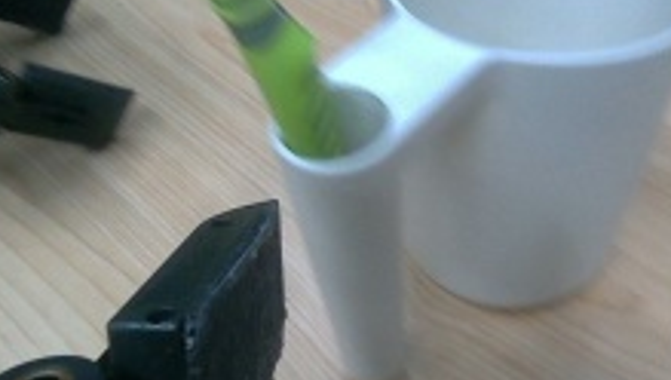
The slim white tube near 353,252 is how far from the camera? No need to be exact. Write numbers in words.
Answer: thirteen centimetres
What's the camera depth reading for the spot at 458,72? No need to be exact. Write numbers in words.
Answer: twelve centimetres
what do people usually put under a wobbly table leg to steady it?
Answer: Folded paper or cardboard
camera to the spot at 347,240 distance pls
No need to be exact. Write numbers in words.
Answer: thirteen centimetres
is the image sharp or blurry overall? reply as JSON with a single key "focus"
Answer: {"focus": "blurry"}
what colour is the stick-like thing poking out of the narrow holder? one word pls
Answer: Green
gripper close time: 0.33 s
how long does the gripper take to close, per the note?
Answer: The gripper takes 0.33 s to close.
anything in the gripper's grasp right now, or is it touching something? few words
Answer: Nothing that I can see
